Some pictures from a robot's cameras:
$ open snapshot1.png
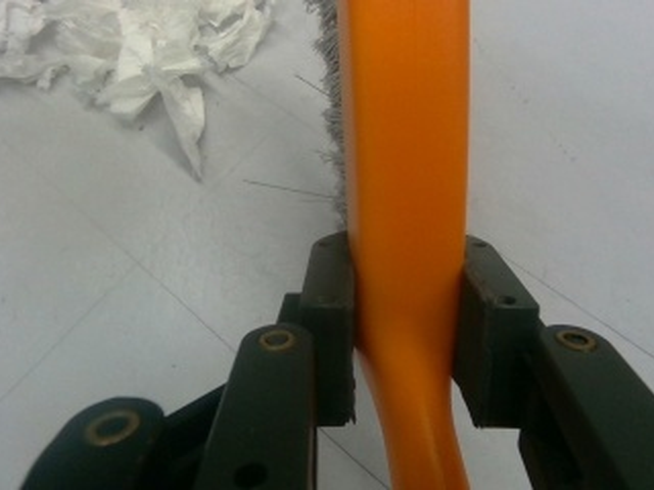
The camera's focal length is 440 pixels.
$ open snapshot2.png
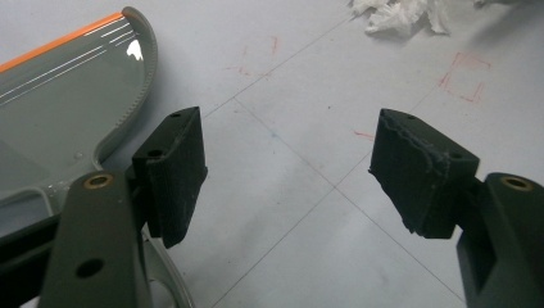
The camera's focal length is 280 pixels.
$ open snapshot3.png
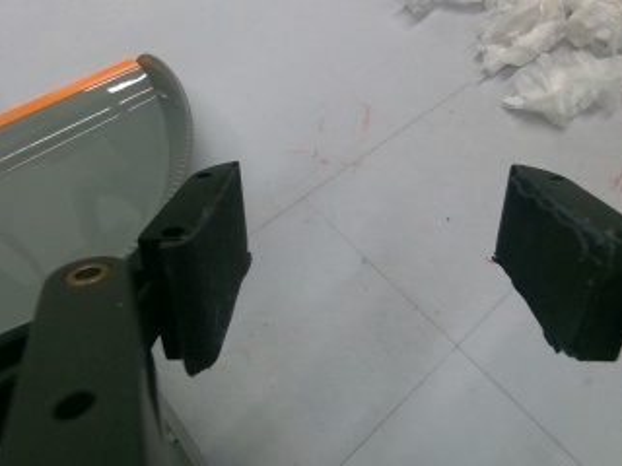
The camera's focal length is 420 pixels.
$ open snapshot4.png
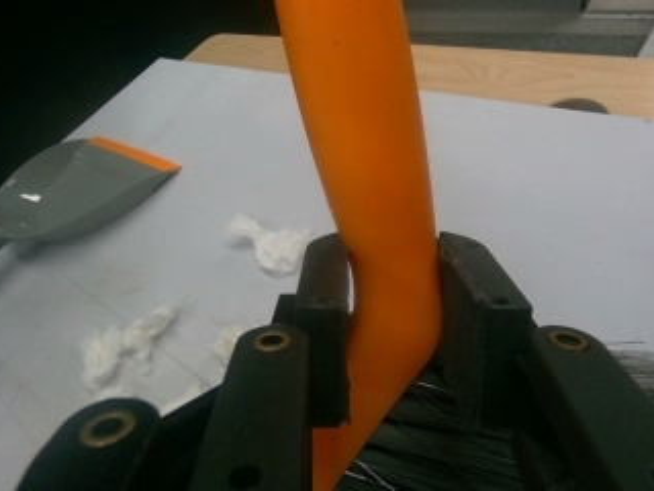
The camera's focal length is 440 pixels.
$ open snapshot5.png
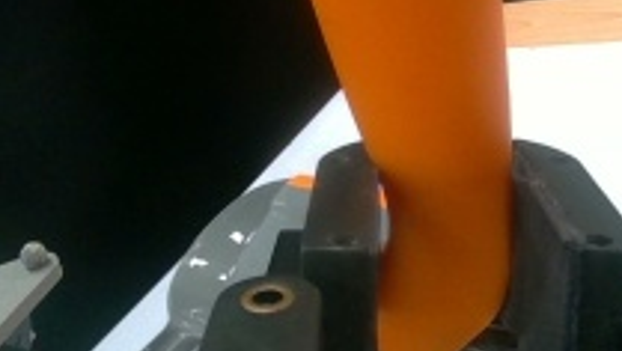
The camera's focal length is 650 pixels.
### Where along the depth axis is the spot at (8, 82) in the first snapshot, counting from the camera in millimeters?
229

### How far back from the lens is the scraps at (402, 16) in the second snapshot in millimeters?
230

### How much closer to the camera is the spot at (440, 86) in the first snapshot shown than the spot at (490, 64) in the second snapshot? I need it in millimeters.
124

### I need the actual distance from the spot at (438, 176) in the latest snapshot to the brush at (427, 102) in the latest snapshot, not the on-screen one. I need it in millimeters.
11

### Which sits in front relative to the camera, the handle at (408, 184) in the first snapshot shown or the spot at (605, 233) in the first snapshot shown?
handle at (408, 184) in the first snapshot shown

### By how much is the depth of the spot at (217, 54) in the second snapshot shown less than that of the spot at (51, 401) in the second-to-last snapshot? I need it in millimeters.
105

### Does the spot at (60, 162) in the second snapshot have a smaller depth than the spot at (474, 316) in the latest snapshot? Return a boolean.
false

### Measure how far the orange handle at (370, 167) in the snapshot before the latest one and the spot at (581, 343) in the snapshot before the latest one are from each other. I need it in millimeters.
48

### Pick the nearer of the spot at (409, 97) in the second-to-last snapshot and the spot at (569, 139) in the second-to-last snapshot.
spot at (409, 97) in the second-to-last snapshot

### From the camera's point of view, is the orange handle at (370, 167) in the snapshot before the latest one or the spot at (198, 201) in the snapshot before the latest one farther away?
spot at (198, 201) in the snapshot before the latest one

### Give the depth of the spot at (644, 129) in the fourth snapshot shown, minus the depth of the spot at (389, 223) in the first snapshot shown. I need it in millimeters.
198

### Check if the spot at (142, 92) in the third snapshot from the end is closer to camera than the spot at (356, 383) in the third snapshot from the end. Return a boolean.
false

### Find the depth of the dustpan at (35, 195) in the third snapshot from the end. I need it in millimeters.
202

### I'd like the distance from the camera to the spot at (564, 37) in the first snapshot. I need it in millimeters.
204

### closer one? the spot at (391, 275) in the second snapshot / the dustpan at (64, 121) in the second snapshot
spot at (391, 275) in the second snapshot

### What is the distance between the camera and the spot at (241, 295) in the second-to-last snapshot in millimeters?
318

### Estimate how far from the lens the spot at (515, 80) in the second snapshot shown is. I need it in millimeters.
194

